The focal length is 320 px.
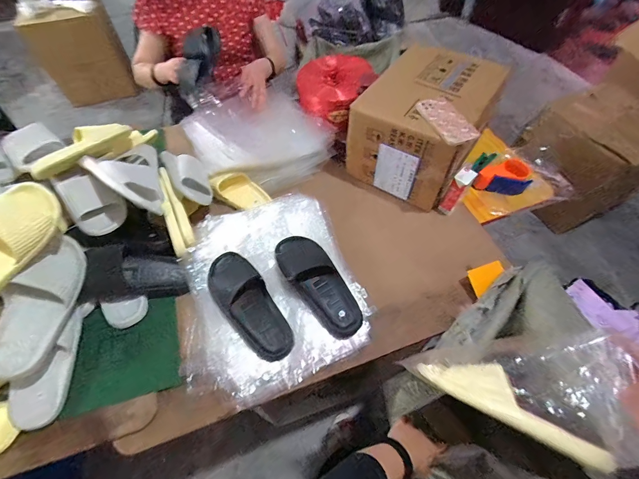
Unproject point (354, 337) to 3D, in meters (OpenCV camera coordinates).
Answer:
(0.075, 0.207, 0.687)

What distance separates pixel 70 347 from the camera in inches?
25.77

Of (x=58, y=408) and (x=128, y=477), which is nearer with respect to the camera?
(x=58, y=408)

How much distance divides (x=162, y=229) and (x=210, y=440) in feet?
2.56

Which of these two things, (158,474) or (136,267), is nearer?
(136,267)

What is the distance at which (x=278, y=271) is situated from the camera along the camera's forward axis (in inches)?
30.40

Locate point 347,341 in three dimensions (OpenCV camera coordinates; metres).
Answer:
(0.058, 0.215, 0.683)

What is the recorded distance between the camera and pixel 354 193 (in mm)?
958

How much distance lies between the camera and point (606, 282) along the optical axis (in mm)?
1520

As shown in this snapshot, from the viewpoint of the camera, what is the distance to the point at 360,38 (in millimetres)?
2010

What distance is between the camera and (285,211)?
2.737 ft

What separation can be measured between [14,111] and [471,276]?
2.46 metres

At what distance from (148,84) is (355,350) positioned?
1.10 meters

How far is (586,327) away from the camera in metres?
0.63

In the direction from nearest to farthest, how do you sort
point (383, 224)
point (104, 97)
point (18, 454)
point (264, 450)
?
point (18, 454) → point (383, 224) → point (264, 450) → point (104, 97)

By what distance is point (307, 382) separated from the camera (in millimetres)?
649

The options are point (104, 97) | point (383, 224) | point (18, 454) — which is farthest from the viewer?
point (104, 97)

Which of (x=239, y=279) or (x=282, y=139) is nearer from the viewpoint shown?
(x=239, y=279)

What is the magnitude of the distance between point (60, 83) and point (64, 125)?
0.25 meters

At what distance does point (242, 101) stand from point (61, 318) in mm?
725

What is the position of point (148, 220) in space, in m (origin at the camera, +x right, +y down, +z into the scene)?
(-0.409, -0.046, 0.777)

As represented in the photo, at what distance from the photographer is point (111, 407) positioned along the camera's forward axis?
63.5cm

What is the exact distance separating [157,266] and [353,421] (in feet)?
2.66
